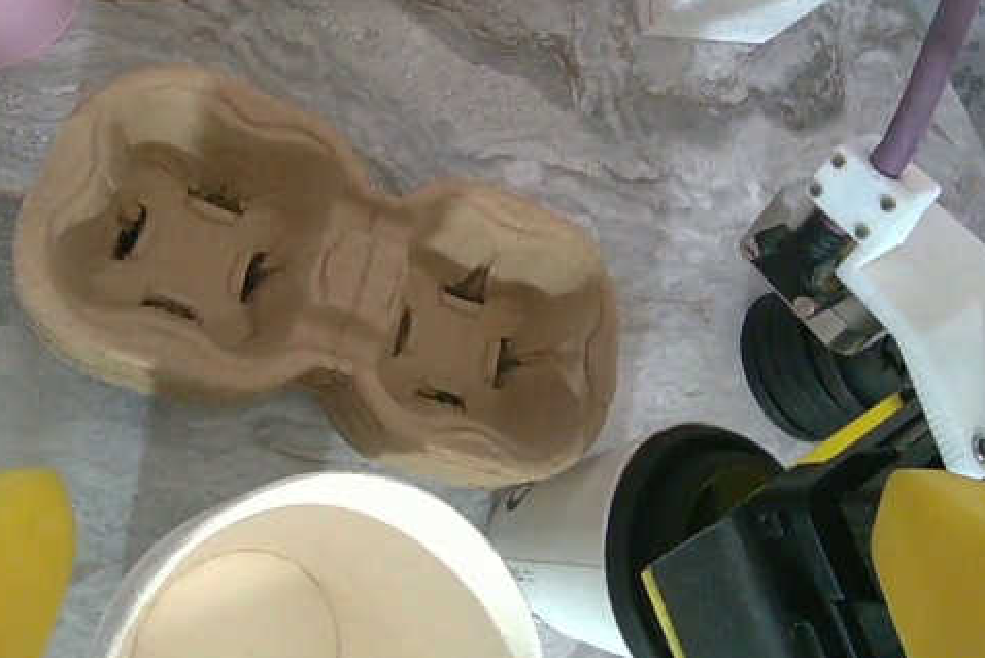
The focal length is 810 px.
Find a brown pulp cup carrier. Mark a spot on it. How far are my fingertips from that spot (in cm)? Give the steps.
Where the fingertips would meet: pixel (472, 516), depth ≈ 9.3 cm
Brown pulp cup carrier: pixel (215, 256), depth ≈ 30.6 cm
Ahead = object depth - fingertip depth = 30.6 - 9.3 = 21.3 cm
Right of the fingertips ≈ -9.5 cm
Down from the fingertips ≈ -1.8 cm
Total distance = √(ahead² + right² + down²) = √(21.3² + (-9.5)² + (-1.8)²) = 23.4 cm
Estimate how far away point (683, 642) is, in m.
0.207
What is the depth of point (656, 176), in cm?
48.0
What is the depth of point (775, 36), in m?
0.582
